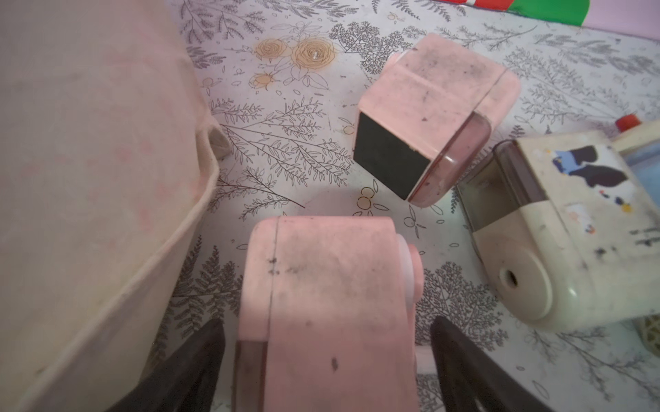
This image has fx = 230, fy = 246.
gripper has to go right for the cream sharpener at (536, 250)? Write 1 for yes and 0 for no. 1
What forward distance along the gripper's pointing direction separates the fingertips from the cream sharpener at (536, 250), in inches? 0.9
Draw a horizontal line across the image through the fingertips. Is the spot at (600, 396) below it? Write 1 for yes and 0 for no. 1
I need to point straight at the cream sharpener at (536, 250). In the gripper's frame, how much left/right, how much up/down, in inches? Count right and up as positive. 3.7, 0.9
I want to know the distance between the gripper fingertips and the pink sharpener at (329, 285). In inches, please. 0.9
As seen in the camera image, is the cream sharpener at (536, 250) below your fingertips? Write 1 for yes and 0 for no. 0
